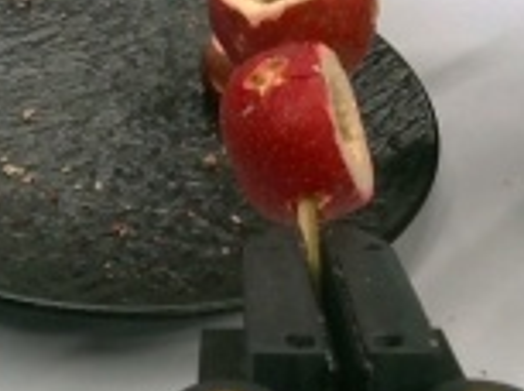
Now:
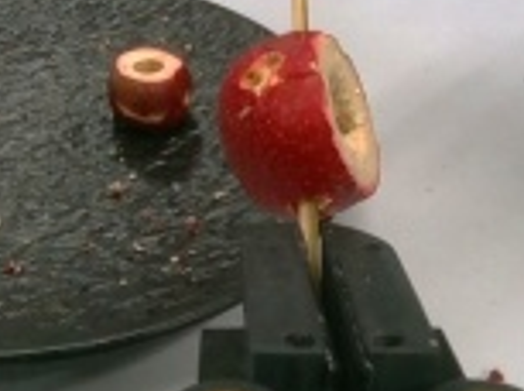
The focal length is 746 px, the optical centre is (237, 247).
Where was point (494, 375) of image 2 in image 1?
out of view
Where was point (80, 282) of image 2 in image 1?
[184, 248]
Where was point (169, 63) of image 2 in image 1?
hidden
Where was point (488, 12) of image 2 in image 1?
out of view
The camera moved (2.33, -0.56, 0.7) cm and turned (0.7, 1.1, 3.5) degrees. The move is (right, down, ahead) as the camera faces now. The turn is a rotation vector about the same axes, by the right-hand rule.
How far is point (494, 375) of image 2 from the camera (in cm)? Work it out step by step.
Same point in image 1: out of view, so can't triangulate
Depth: about 20.5 cm
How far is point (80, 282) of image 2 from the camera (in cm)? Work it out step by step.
Same point in image 1: (184, 248)
Lens distortion: small
With the camera's turn undone = (184, 248) rotated by (-0.7, -1.1, -3.5) degrees = (170, 261)
Disparity in x = 170 - 80 = 90 px
Pixels from centre = 170 - 237 = -67 px
Depth = (focal length * move right - pixels from centre * move ahead) / disparity = (746 * 2.33 - (-67) * 0.7) / 90 = (1738.18 - (-46.9)) / 90 = 1785.08 / 90 = 19.8 cm
